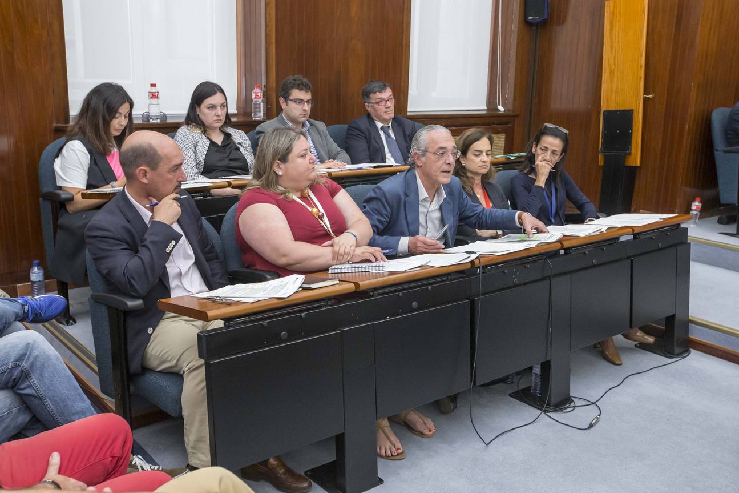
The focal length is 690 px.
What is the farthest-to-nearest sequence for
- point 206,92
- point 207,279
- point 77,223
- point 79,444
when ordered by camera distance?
point 206,92 > point 77,223 > point 207,279 > point 79,444

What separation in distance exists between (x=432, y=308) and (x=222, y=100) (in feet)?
7.54

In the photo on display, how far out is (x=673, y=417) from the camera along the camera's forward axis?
9.28 feet

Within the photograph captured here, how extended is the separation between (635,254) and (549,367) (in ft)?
2.52

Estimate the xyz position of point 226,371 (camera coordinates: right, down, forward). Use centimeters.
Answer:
(-39, 34, 188)

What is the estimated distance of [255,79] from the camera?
16.5 feet

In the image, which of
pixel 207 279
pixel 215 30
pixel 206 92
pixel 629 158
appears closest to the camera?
pixel 207 279

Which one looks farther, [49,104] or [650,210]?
[650,210]

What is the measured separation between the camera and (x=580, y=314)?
2.94m

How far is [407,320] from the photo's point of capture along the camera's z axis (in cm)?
231

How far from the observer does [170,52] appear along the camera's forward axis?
465 cm

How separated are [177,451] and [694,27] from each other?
16.2 feet

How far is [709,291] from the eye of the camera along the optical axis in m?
4.20

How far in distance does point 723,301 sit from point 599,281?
1.45 metres

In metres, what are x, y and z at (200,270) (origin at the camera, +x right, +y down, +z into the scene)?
(-0.62, 0.09, 2.52)

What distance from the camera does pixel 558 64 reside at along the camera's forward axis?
6.47 m

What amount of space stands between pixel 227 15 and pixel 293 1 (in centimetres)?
49

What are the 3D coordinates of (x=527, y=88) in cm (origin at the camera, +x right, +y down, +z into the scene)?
(155, -155, 678)

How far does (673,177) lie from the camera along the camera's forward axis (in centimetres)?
561

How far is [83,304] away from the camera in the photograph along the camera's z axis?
12.7 feet

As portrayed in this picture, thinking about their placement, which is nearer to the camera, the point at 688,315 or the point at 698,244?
the point at 688,315

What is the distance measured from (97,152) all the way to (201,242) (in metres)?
1.40

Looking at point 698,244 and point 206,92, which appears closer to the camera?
point 206,92
